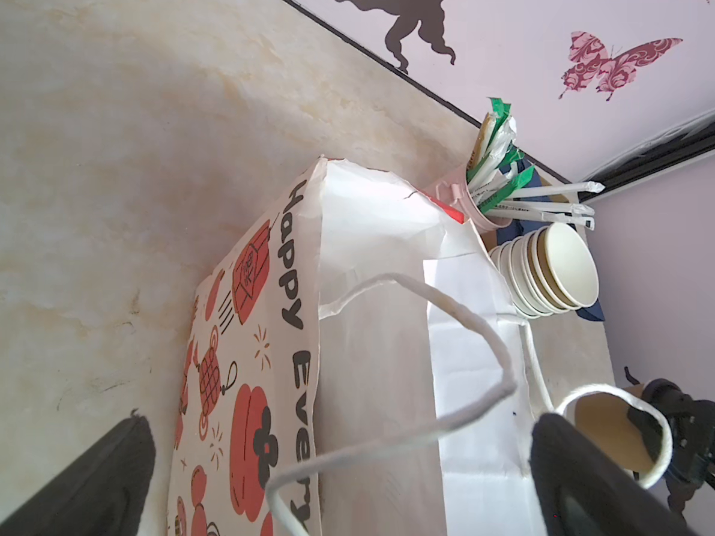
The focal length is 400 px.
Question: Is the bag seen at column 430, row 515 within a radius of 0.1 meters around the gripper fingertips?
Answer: no

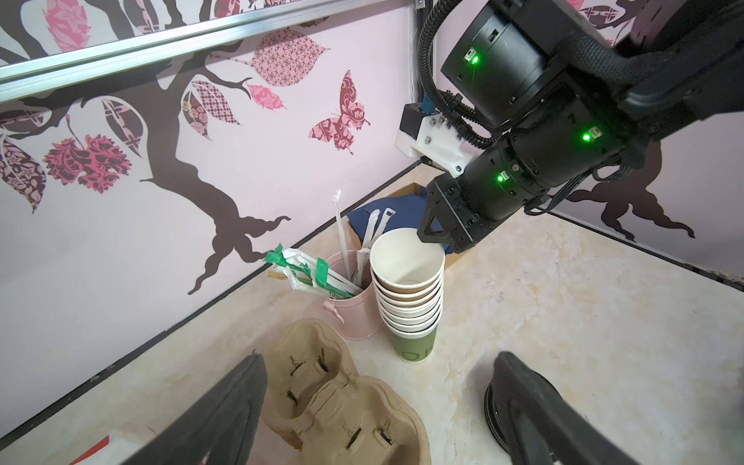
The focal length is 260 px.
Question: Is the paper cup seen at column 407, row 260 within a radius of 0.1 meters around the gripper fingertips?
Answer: no

